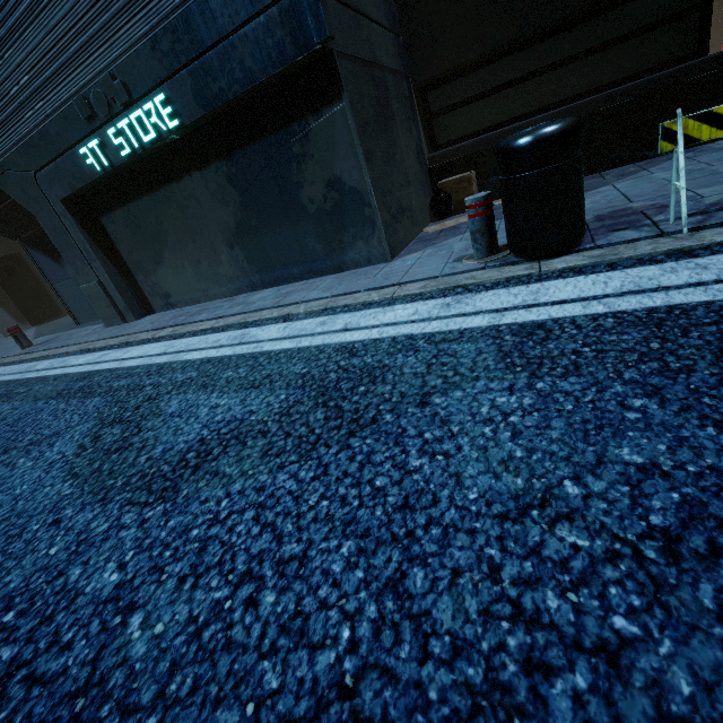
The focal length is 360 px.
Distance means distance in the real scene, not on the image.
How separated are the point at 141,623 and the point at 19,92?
719 cm

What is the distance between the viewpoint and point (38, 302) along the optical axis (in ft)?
45.1

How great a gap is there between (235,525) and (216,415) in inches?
42.5

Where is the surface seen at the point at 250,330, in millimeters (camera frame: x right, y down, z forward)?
(-1241, -346, 4031)

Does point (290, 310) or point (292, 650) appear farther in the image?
point (290, 310)

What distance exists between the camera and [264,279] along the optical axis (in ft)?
17.8

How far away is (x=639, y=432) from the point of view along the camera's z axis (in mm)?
1256

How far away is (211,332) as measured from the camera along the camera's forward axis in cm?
451

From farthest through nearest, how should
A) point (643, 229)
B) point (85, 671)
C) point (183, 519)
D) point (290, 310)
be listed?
point (290, 310) > point (643, 229) > point (183, 519) > point (85, 671)

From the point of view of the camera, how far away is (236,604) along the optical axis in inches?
45.5

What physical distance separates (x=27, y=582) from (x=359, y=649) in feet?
5.13

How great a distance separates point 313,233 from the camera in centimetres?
472

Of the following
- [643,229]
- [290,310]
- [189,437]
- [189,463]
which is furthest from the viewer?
[290,310]

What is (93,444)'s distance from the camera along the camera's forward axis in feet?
8.50

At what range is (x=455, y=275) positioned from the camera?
335 centimetres

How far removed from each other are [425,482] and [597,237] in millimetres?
2754

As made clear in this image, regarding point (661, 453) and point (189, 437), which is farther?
point (189, 437)

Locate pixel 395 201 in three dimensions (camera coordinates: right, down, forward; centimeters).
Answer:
(46, -212, 480)

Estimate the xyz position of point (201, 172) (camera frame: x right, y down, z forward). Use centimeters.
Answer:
(-216, -255, 488)

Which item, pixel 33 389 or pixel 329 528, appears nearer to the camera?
pixel 329 528

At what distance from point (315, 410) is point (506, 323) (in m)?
1.29

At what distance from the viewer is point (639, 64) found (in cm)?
507

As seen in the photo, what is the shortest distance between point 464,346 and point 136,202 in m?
5.84
